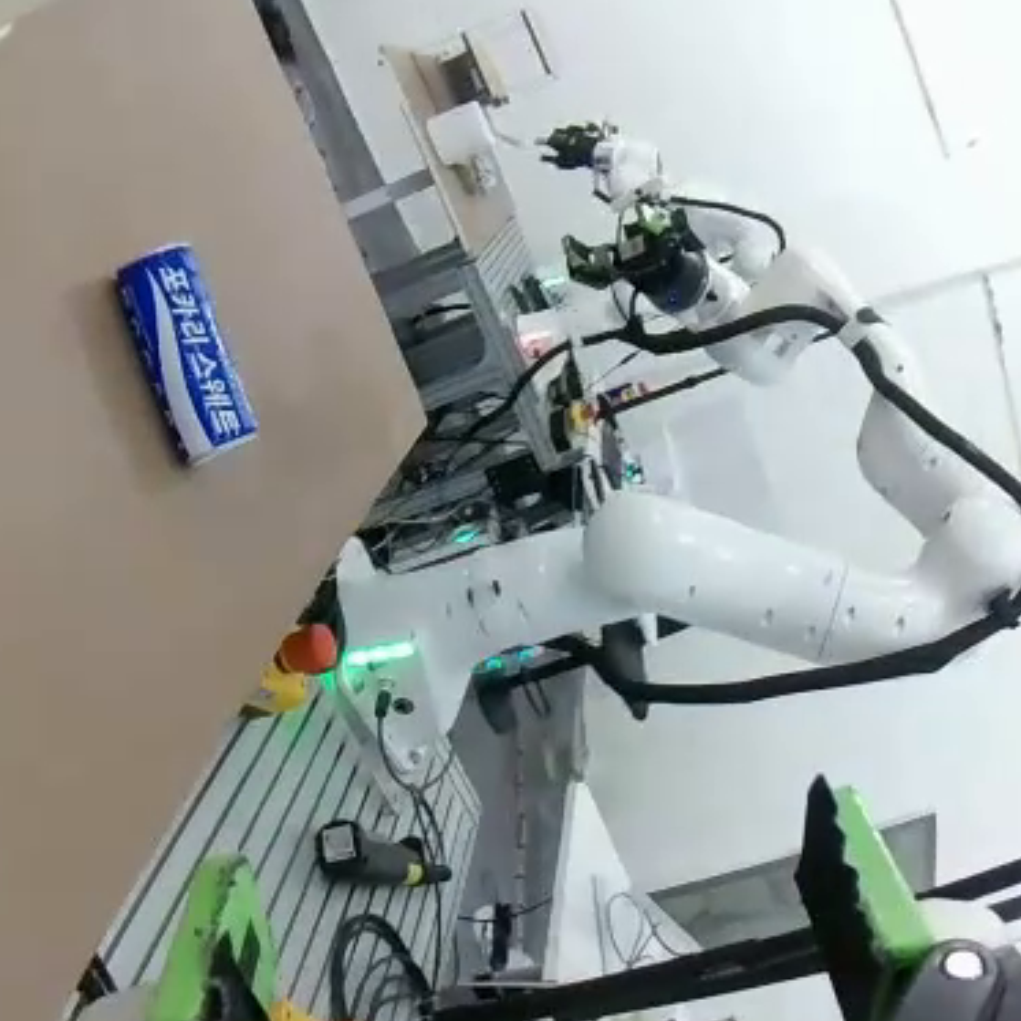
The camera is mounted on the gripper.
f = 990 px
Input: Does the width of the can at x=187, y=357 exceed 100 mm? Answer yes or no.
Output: no
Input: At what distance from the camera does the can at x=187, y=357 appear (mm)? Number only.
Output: 575
